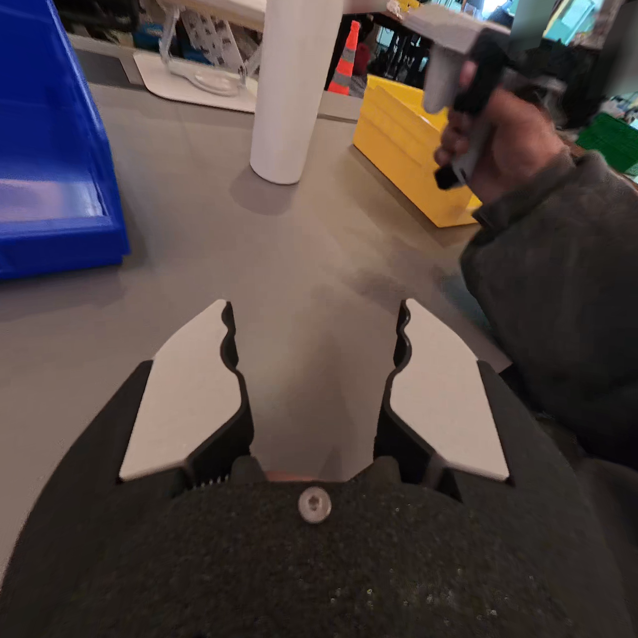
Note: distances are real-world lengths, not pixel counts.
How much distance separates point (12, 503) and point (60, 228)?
14.9cm

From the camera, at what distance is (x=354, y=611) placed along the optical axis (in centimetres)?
3.8

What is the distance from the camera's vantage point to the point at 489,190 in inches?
10.85

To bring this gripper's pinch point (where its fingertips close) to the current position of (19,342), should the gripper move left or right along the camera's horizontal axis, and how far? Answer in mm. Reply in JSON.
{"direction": "left", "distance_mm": 186}

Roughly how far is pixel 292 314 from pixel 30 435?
0.586 ft

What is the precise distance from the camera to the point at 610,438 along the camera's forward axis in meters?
0.24

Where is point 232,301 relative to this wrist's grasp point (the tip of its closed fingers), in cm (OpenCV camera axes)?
(-7.4, -0.5, 9.0)

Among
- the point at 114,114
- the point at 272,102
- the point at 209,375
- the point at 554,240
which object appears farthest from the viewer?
the point at 114,114

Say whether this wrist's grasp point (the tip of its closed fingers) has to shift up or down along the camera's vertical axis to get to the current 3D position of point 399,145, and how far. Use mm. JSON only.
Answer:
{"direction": "up", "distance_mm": 278}

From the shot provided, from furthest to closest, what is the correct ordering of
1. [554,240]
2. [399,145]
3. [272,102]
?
[399,145] → [272,102] → [554,240]

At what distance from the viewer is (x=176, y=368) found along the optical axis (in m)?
0.08

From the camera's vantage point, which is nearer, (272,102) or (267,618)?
(267,618)

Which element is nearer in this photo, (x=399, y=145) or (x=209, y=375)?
(x=209, y=375)

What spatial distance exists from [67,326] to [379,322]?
25.0 cm

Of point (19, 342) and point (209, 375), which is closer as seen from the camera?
point (209, 375)

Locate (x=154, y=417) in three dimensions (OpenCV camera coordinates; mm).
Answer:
(-42, 25, 69)

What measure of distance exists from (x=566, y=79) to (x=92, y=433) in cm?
35.6

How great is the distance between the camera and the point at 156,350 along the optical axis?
190 millimetres

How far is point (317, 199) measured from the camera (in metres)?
0.37

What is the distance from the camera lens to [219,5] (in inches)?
13.35

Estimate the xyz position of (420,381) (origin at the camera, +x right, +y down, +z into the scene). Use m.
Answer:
(0.030, 0.019, 0.079)

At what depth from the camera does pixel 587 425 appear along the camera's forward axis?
0.25 metres

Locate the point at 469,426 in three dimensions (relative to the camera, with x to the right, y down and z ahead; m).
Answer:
(0.037, 0.027, 0.067)

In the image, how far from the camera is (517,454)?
61 mm

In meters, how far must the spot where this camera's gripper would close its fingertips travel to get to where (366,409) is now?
0.11

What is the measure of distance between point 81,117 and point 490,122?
0.34m

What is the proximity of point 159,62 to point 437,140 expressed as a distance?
19.59 inches
